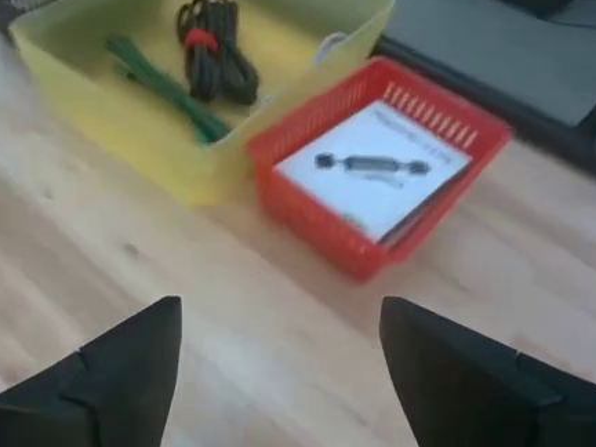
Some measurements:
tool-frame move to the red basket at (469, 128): Right by 151 mm; up by 15 mm; forward by 227 mm.
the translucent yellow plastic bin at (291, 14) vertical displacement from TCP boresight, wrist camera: Up by 105 mm.
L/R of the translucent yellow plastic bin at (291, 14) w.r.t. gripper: Right.
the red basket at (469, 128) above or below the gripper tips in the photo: Above.
